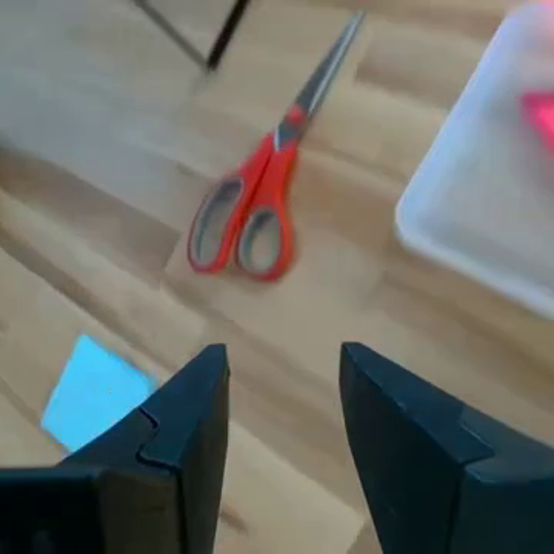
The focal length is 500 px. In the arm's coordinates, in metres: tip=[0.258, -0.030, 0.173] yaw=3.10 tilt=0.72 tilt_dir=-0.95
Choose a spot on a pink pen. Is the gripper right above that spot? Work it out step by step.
Pink pen: at (547, 110)
Spot straight below the gripper: (428, 371)
Gap right in the picture ≈ 0.067 m
Gap up in the picture ≈ 0.135 m
Picture right, in the arm's axes = (cos(yaw), sin(yaw)) = (cos(3.10), sin(3.10)) = (-0.999, 0.042)
Picture up, in the arm's axes = (-sin(yaw), cos(yaw)) = (-0.042, -0.999)
Move = gap right * picture right + gap up * picture up = 0.067 * (-0.999, 0.042) + 0.135 * (-0.042, -0.999) = (-0.073, -0.132) m
Target = tip + move = (0.258, -0.030) + (-0.073, -0.132) = (0.185, -0.162) m
Length of the move = sqrt((-0.073)^2 + (-0.132)^2) = 0.151 m
Lined up (within 0.02 m)? 0.151 >= 0.02, so no
